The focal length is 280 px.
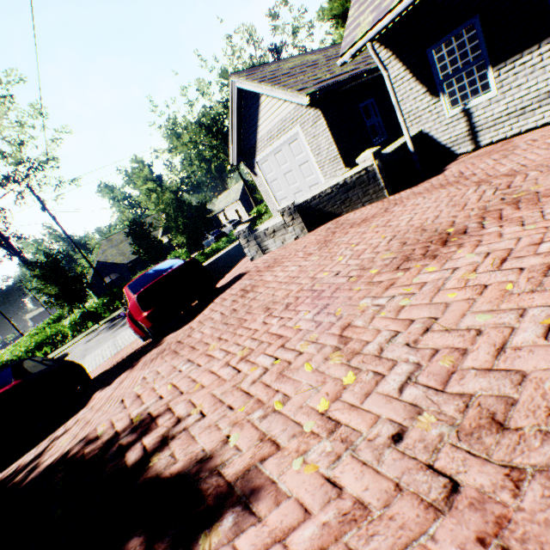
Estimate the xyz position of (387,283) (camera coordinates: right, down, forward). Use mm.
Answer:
(1224, 89, 3002)

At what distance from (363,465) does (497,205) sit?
3.65 metres

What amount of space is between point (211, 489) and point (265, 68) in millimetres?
13051

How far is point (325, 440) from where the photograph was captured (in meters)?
1.76

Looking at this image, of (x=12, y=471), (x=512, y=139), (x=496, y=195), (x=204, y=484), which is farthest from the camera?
(x=512, y=139)

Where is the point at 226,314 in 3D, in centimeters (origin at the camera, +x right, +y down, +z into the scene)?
(-85, 68, 482)

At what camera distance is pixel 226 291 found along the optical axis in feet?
20.1

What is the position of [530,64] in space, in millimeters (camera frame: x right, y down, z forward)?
(5070, -4184, 5453)

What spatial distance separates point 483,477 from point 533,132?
7.60 m

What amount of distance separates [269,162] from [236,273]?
21.5ft

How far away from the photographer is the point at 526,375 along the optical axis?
4.92 ft

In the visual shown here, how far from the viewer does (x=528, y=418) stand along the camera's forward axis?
132cm

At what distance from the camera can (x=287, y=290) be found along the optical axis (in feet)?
14.1

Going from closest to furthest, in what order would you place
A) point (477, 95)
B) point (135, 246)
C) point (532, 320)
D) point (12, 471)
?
1. point (532, 320)
2. point (12, 471)
3. point (477, 95)
4. point (135, 246)

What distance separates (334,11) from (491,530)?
27039 millimetres

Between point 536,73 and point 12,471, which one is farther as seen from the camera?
point 536,73

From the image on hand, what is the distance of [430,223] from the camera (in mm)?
3943

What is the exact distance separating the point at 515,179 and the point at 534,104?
3293 mm

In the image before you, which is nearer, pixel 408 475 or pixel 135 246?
pixel 408 475

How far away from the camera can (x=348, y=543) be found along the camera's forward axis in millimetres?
1252

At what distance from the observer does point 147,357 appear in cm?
546

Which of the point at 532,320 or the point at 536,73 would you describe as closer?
the point at 532,320

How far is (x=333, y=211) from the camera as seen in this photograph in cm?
673
